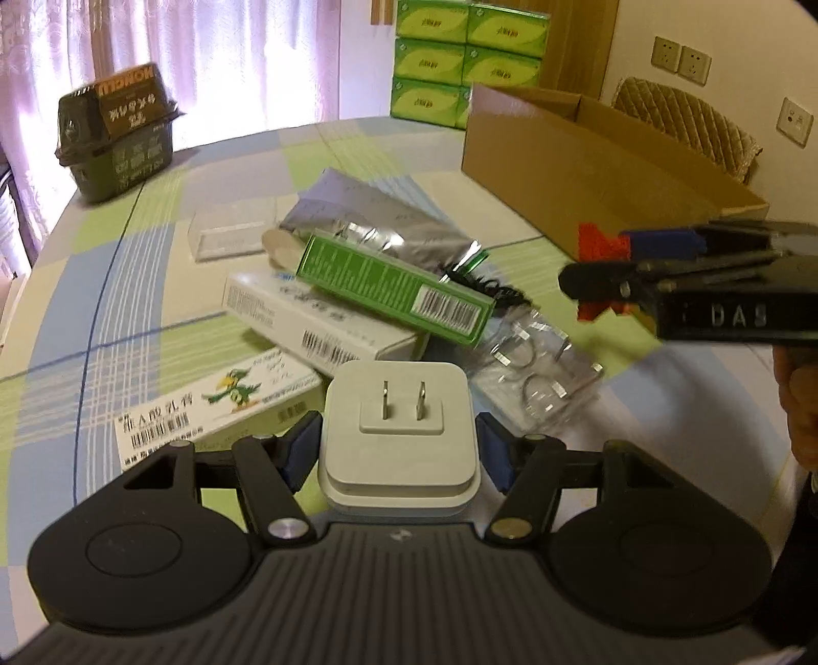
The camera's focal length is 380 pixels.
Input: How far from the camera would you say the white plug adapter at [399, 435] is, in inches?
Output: I'd say 5.1 in.
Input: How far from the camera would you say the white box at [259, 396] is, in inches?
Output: I'd say 7.6 in.
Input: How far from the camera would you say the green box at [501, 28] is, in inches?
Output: I'd say 18.5 in.
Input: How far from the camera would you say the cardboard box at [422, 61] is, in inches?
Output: I'd say 22.0 in.
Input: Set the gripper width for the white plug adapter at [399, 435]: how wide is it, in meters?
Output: 0.054 m
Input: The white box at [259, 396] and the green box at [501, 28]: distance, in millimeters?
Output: It's about 642 mm.
